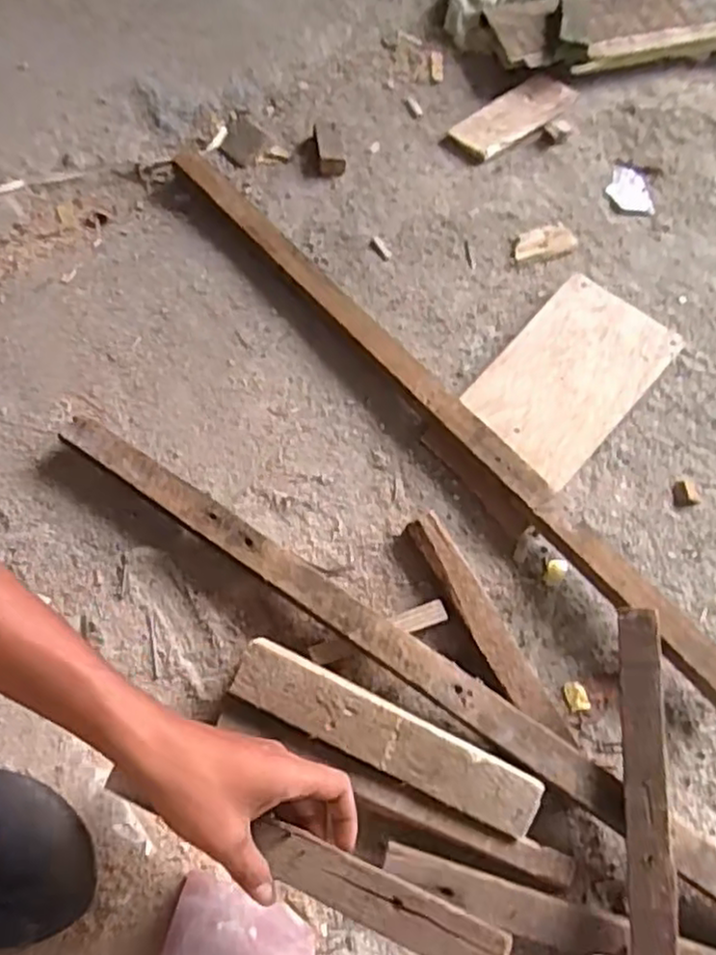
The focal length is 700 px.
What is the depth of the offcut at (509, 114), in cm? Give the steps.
Endpoints: (456, 152), (567, 85)
Real size ≈ 15.8 cm
Size in the image = √((567 − 456)² + (152 − 85)²) = 130 px
Distance = focal length × real size ÷ size in the image = 700 × 15.8 ÷ 130 = 85.1 cm
